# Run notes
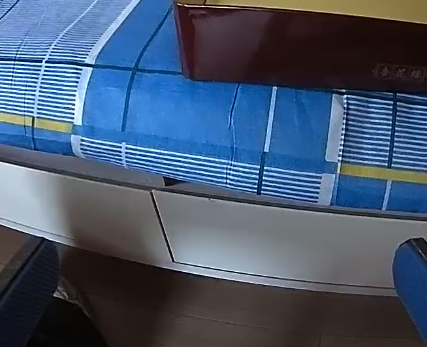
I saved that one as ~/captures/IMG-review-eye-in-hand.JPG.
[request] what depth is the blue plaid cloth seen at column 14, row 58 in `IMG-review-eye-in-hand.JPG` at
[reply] 0.309 m
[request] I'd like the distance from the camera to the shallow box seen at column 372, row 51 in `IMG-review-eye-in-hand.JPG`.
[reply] 0.212 m
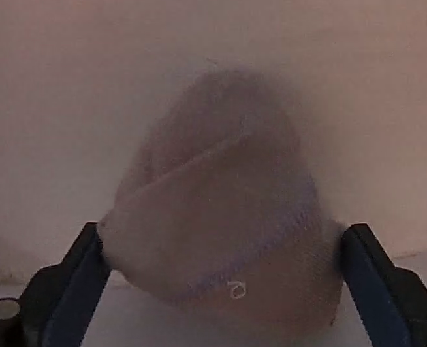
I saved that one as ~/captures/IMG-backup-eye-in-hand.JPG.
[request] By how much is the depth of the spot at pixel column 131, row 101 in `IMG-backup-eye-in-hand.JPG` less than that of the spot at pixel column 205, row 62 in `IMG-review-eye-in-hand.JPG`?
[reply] 0.099 m
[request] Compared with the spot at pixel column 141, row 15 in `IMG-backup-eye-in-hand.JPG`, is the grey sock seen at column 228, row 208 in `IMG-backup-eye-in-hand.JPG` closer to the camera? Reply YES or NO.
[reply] YES
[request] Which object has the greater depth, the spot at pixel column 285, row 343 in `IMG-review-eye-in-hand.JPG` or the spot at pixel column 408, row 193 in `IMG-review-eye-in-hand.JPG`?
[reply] the spot at pixel column 285, row 343 in `IMG-review-eye-in-hand.JPG`
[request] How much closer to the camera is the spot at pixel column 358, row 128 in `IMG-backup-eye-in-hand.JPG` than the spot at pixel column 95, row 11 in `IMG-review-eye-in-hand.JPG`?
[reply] 0.181 m
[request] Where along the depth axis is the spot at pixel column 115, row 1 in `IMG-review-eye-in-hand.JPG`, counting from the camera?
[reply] 0.338 m
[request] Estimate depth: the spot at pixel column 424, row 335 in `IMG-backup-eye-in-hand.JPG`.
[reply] 0.069 m
